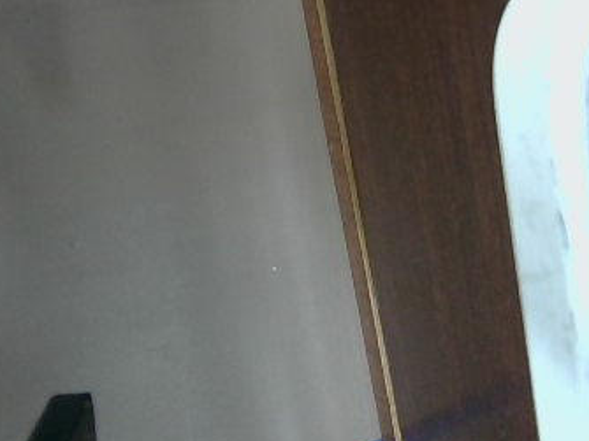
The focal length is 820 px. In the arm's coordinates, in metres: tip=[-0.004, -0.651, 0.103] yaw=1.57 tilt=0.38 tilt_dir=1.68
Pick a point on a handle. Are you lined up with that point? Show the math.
Handle: at (567, 216)
Going straight down, the gripper lands at: (192, 277)
Offset right in the picture ≈ 0.011 m
Offset up in the picture ≈ 0.047 m
Picture right, in the arm's axes = (cos(yaw), sin(yaw)) = (cos(1.57), sin(1.57)) = (0.001, 1.000)
Picture up, in the arm's axes = (-sin(yaw), cos(yaw)) = (-1.000, 0.001)
Move = offset right * picture right + offset up * picture up = 0.011 * (0.001, 1.000) + 0.047 * (-1.000, 0.001) = (-0.047, 0.011) m
New position = tip + move = (-0.004, -0.651) + (-0.047, 0.011) = (-0.051, -0.640) m
Distance to move = sqrt((-0.047)^2 + 0.011^2) = 0.048 m
Lined up (within 0.02 m)? 0.048 >= 0.02, so no
